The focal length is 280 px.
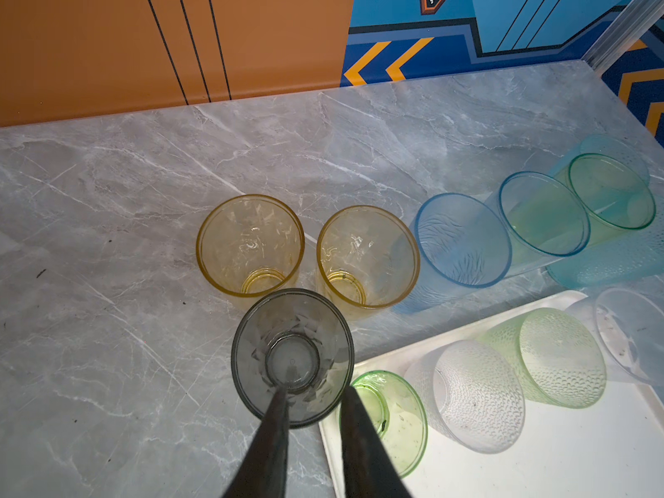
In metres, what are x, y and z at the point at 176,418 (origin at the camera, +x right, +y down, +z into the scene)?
(-0.161, 0.162, 0.281)

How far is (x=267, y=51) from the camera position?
0.432 metres

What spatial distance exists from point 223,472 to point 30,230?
359 mm

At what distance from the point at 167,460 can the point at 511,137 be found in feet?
2.119

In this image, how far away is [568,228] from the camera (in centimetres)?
27.7

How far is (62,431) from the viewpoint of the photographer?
0.263m

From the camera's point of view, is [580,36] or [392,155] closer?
[392,155]

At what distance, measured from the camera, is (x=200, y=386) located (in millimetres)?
294

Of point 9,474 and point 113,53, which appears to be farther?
point 113,53

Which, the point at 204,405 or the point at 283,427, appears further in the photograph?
the point at 204,405

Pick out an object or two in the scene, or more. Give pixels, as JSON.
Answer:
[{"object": "smoky grey glass", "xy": [291, 358]}]

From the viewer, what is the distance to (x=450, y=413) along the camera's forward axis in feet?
0.738

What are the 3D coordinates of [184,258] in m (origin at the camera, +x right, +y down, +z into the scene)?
(-0.187, 0.011, 0.343)

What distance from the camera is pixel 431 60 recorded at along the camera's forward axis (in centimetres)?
54.0

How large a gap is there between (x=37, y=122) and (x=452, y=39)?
71.5 cm

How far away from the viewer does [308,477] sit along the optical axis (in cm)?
27.9

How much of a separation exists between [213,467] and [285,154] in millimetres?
373

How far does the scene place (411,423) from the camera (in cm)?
25.9
